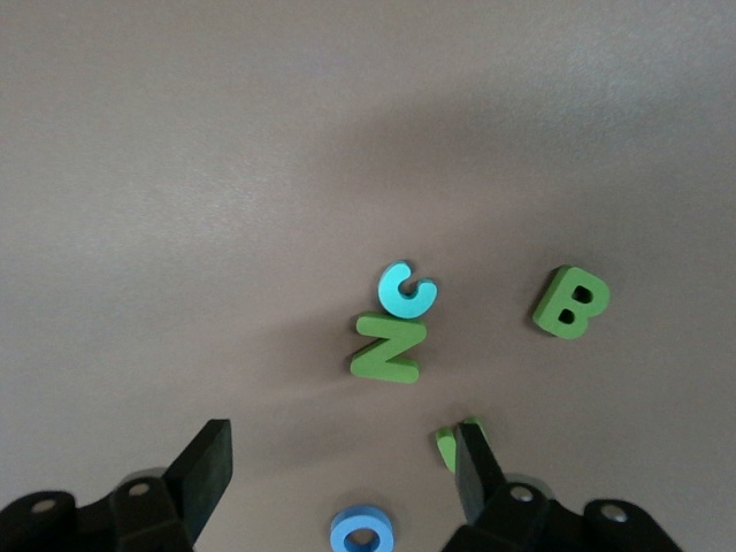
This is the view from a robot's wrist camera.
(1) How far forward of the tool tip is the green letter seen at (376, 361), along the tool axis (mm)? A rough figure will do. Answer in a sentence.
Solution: It's 43 millimeters.
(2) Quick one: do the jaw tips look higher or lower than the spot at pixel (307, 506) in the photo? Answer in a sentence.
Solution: The jaw tips are higher in the photo.
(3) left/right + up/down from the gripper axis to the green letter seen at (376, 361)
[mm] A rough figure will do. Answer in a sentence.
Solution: 13 millimeters right and 21 millimeters up should do it.
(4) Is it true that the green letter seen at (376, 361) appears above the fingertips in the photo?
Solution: Yes.
